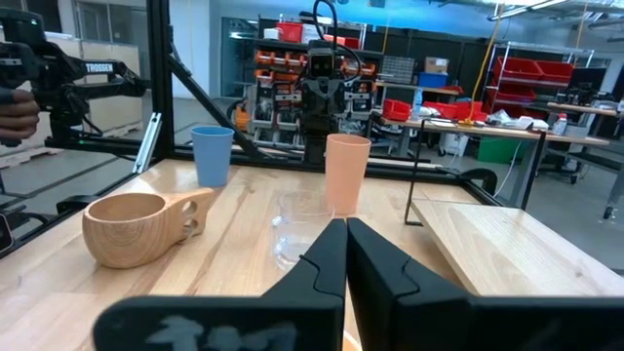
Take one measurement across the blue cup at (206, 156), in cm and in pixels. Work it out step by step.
Physical size ≈ 6.6 cm
Endpoints: (194, 156), (230, 156)
Size in the image = 230 - 194 = 36 px
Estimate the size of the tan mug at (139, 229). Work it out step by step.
Physical size ≈ 13.9 cm
Endpoints: (84, 233), (204, 225)
Size in the image = √((204 - 84)² + (233 - 225)²) = 120 px
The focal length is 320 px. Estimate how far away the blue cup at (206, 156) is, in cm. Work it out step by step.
Depth = focal length × physical size / size in the image = 320 × 6.6 / 36 = 58.7 cm
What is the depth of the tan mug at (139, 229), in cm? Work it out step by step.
Depth = focal length × physical size / size in the image = 320 × 13.9 / 120 = 37.1 cm
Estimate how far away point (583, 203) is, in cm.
328.4
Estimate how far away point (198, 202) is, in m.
0.424
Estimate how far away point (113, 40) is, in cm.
430.9
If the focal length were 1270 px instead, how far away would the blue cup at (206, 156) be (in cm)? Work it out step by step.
Depth = focal length × physical size / size in the image = 1270 × 6.6 / 36 = 232.8 cm
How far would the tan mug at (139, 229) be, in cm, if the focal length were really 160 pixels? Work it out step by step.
Depth = focal length × physical size / size in the image = 160 × 13.9 / 120 = 18.5 cm
